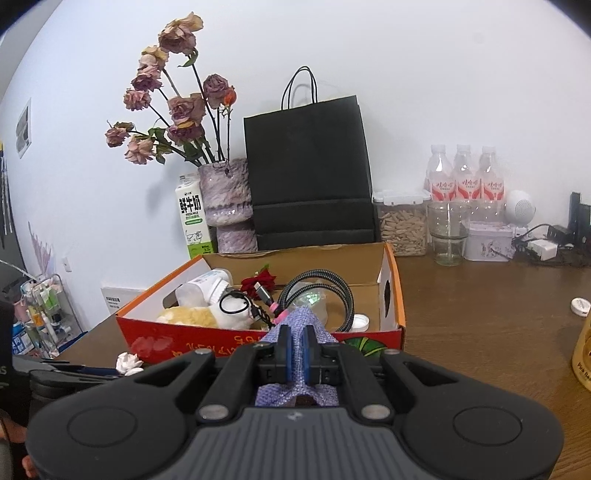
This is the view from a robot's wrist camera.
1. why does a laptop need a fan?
It blows hot air away from the chips so they don't overheat and slow down.
2. ok so the point at (120,199) and the point at (346,68), which one is further away from the camera in this shot
the point at (120,199)
3. Which is closer: the purple cloth @ (301,325), the box @ (207,342)?
the purple cloth
4. Looking at this photo, what's the depth of the point at (143,100)?
0.483 meters
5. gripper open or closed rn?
It's nearly closed, with only a narrow gap between the fingertips.
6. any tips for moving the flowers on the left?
Hold the vase low around its body and keep it upright so the long stems don't get bent or knocked.
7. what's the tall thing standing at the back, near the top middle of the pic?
It's a black paper bag with thin handles.
8. ok so the point at (86,254) and the point at (446,100), which one is further away from the camera in this shot
the point at (86,254)
